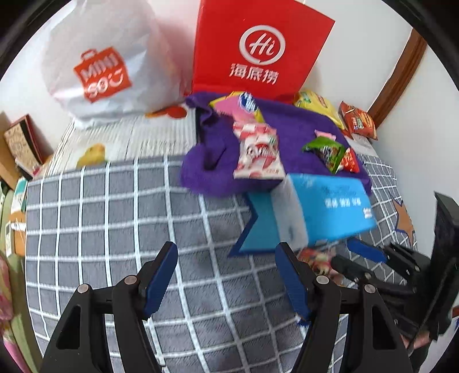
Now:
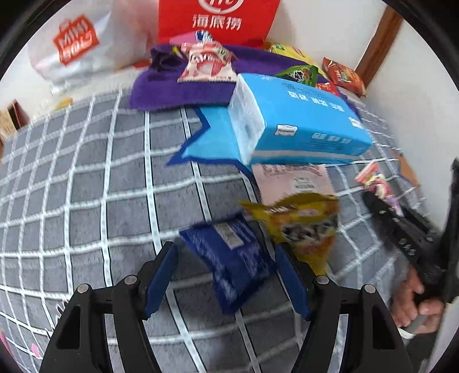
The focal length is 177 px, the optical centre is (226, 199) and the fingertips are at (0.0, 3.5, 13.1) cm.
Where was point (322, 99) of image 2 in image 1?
[347, 196]
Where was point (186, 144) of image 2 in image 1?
[242, 237]
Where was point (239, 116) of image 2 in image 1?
[283, 214]
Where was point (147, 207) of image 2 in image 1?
[217, 292]
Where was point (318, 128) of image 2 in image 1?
[342, 233]
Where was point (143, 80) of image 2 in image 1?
[197, 167]
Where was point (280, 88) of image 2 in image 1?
[320, 198]
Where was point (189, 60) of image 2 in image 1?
[245, 152]
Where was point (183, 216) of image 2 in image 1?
[244, 297]
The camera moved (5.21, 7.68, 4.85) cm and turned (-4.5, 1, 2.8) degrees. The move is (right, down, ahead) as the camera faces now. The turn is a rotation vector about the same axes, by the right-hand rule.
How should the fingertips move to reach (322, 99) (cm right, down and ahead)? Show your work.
Match in image 1: (347, 196)
Lens distortion: too large to triangulate
Estimated depth: about 13.8 cm
Right of the camera: about 9.7 cm
Down from the camera: about -10.1 cm
Offset = (right, down, depth) - fingertips = (9.7, -10.1, 13.8) - (0.0, 3.5, 13.1) = (9.7, -13.6, 0.7) cm
Between the fingers? no
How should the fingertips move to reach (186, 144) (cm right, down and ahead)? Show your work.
Match in image 1: (242, 237)
Lens distortion: small
Corrected for the turn = (242, 237) rotated by (4.5, -1, -2.8) degrees = (240, 222)
Shift in y = 222 - 144 = 78 px
Pixels from centre = 222 - 199 = 23 px
Depth = (focal length * move down - pixels from centre * move ahead) / shift = (177 * 7.68 - 23 * 4.85) / 78 = (1359.36 - 111.55) / 78 = 1247.81 / 78 = 16.0 cm
Right of the camera: about -3.8 cm
Down from the camera: about -5.2 cm
Offset = (right, down, depth) - fingertips = (-3.8, -5.2, 16.0) - (0.0, 3.5, 13.1) = (-3.8, -8.7, 2.9) cm
Between the fingers? no
